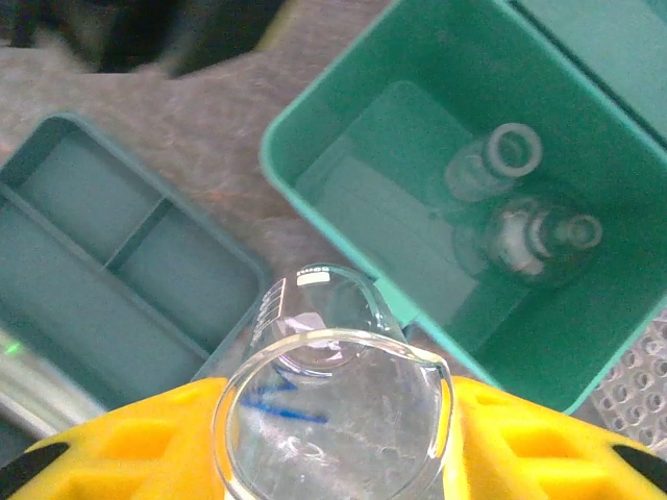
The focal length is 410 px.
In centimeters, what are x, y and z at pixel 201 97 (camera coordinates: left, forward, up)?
(11.2, 33.4, 12.3)

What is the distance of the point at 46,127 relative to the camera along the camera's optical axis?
1.010 ft

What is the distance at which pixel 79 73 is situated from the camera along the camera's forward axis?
1.087ft

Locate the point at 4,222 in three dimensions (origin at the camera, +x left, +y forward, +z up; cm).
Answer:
(26.5, 32.1, 1.9)

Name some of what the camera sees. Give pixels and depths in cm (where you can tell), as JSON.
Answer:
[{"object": "clear glass beaker", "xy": [331, 385]}, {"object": "counter", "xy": [229, 115], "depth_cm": 33.4}, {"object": "open teal case", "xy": [344, 115], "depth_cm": 29.9}, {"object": "divided teal tray", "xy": [136, 260], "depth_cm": 32.4}]

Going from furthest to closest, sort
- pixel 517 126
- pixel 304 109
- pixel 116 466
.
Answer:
1. pixel 517 126
2. pixel 304 109
3. pixel 116 466

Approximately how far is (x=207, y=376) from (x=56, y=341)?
4.80 inches

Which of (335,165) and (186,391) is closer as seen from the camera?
(186,391)

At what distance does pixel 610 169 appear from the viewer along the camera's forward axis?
235 millimetres

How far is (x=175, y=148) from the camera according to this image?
1.089ft

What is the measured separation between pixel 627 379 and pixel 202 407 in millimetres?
371

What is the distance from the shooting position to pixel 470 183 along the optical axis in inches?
11.99

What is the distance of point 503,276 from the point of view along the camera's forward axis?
32.9 centimetres

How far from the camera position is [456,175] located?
12.50 inches

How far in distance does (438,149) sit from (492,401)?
285mm

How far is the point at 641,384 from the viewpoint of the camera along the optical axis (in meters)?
0.328

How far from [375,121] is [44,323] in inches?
12.29

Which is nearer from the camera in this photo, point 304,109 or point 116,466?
point 116,466
